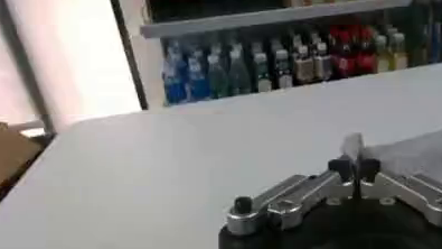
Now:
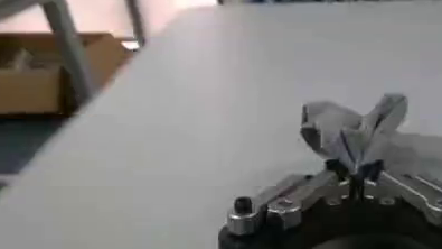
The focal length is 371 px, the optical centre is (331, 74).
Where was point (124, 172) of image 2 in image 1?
out of view
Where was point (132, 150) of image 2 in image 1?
out of view
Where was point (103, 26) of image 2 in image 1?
out of view
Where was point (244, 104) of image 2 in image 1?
out of view
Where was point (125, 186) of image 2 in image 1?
out of view
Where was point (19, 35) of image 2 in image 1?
out of view
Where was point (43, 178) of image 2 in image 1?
out of view
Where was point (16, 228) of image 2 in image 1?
out of view
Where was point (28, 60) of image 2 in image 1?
out of view
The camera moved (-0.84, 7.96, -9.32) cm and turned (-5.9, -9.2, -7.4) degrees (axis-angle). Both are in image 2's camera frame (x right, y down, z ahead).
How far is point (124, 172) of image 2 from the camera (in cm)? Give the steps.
Match in image 1: out of view, so can't triangulate
Estimated depth ≈ 26.6 cm
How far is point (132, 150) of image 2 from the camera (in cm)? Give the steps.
Match in image 1: out of view, so can't triangulate
Estimated depth ≈ 28.7 cm
